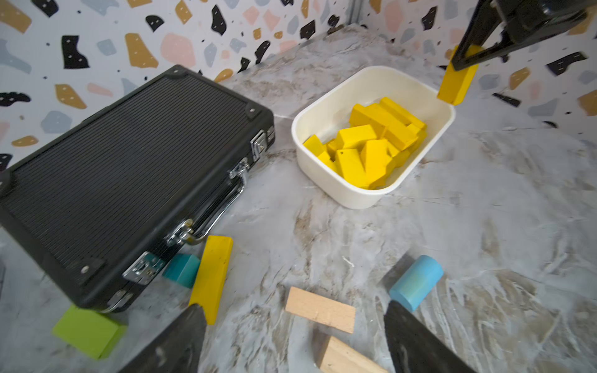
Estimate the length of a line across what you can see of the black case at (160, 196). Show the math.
Actual span ≈ 22.4 cm
Opposite edges: (90, 116), (199, 241)
Span in the image = √((199 - 90)² + (241 - 116)²) = 166 px
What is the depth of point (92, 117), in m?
0.29
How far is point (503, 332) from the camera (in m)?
0.24
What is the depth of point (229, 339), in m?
0.22
